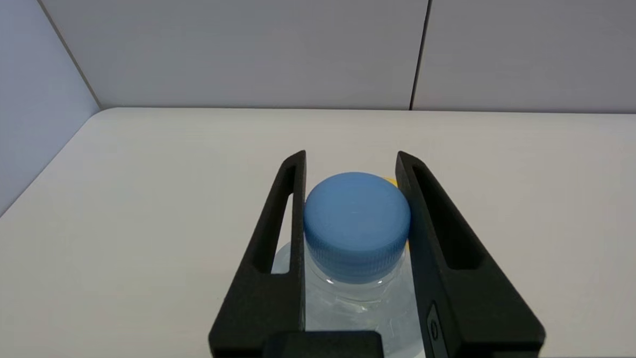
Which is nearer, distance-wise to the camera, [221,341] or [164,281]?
[221,341]

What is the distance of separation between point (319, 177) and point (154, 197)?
168mm

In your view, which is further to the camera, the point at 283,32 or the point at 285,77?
the point at 285,77

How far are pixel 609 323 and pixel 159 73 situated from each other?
0.51 m

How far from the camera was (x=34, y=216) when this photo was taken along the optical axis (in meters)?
0.34

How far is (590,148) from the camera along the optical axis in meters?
0.38

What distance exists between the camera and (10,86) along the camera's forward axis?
1.147ft

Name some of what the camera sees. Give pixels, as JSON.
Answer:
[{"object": "light blue cap", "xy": [356, 222]}]

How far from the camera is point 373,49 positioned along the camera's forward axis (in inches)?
15.19

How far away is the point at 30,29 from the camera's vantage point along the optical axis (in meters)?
0.37

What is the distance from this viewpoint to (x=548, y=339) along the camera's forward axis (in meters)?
0.24

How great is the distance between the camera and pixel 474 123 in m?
0.42

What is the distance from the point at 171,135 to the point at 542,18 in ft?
1.41

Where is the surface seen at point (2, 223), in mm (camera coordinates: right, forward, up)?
(-300, 337, -43)

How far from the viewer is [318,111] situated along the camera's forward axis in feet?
1.47

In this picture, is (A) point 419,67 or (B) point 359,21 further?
(A) point 419,67

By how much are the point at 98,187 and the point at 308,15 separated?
28.5 cm

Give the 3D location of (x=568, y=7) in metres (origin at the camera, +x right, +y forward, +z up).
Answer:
(0.251, 0.336, 0.172)
